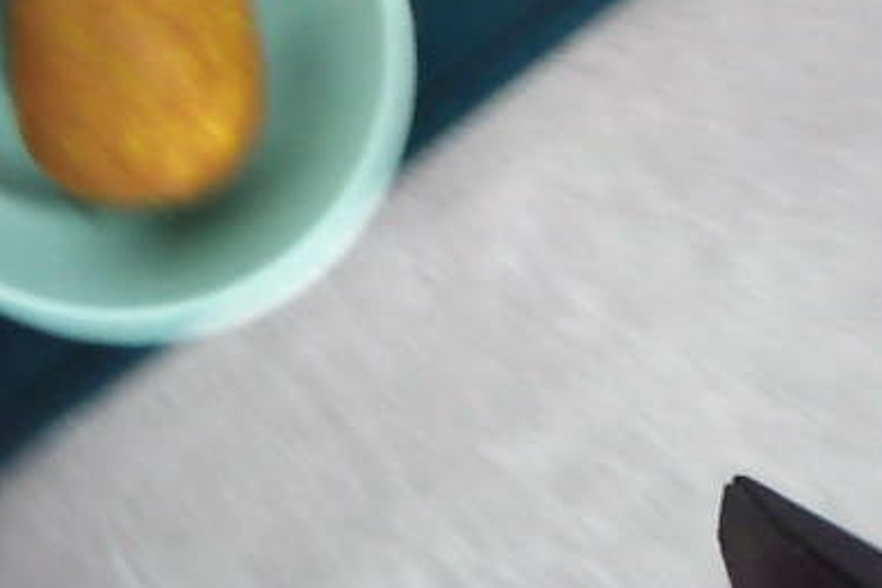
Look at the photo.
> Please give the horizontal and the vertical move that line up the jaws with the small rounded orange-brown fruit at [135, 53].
left 0.047 m, up 0.034 m
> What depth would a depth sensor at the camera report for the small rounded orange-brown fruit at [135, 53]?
approx. 0.231 m
